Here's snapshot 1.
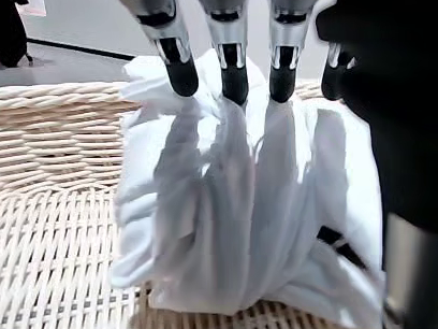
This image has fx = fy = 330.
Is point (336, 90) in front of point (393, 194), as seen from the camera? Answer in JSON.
{"value": false}
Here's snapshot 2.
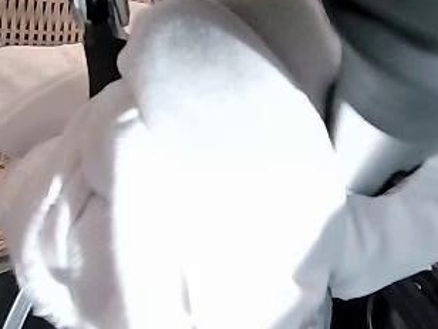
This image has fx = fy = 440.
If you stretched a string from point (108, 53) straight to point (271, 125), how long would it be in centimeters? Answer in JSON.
{"value_cm": 6.6}
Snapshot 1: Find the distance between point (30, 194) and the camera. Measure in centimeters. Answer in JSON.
{"value_cm": 24.3}
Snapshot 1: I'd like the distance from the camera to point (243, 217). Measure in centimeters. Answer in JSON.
{"value_cm": 13.9}
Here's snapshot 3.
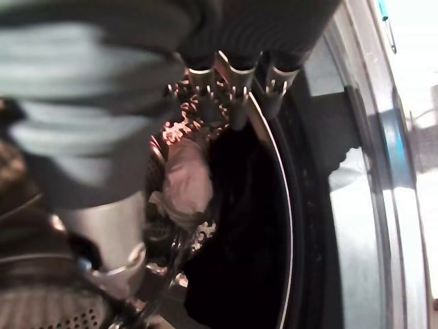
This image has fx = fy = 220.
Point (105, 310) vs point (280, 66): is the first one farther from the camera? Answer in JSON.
{"value": true}
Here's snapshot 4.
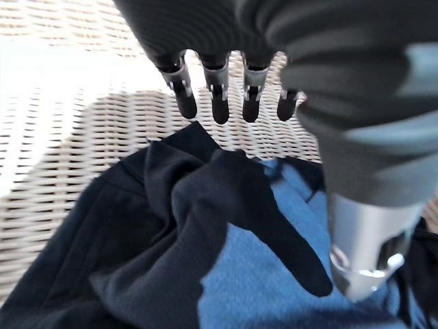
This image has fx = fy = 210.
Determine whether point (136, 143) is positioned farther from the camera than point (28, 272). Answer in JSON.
{"value": true}
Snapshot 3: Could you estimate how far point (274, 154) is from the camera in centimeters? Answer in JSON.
{"value_cm": 21.2}
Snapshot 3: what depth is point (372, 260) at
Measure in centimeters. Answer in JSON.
{"value_cm": 17.4}
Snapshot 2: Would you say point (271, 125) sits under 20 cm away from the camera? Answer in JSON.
{"value": true}
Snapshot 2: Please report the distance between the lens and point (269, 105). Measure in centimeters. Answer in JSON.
{"value_cm": 8.6}
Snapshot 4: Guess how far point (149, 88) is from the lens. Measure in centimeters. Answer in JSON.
{"value_cm": 24.4}
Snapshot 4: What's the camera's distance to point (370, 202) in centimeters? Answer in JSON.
{"value_cm": 6.2}
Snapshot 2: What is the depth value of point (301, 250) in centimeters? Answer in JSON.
{"value_cm": 10.0}
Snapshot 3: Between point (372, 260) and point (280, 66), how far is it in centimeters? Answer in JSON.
{"value_cm": 17.1}
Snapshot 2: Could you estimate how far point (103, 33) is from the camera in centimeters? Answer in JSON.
{"value_cm": 13.0}
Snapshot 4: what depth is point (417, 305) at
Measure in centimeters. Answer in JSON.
{"value_cm": 14.8}
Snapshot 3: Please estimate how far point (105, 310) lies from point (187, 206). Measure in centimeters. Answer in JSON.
{"value_cm": 27.5}
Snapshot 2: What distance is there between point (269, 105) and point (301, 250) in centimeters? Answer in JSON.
{"value_cm": 3.4}
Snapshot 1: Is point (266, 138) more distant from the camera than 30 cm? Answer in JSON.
{"value": false}
